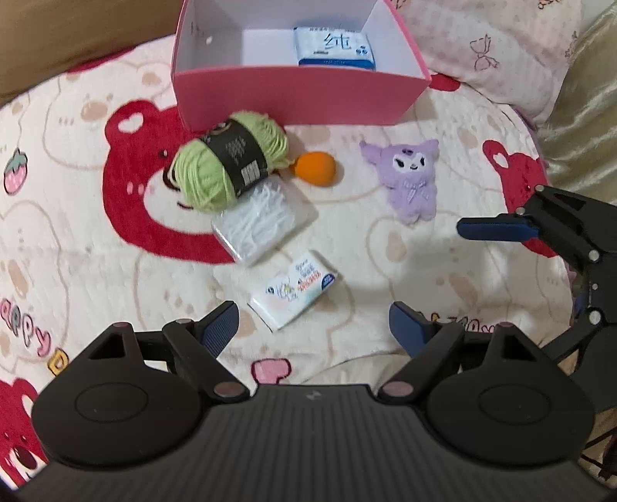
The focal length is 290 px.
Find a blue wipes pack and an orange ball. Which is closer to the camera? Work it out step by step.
Blue wipes pack: at (318, 46), depth ≈ 36.3 cm
Orange ball: at (316, 168), depth ≈ 31.2 cm
Comparison: 31.2 < 36.3
Closer to the camera: orange ball
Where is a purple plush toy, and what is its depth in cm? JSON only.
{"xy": [405, 168], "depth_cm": 32.9}
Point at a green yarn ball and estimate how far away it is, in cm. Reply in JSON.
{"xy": [204, 184], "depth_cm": 24.8}
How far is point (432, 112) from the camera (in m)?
0.402
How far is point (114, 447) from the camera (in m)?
0.034
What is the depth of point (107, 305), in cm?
24.6
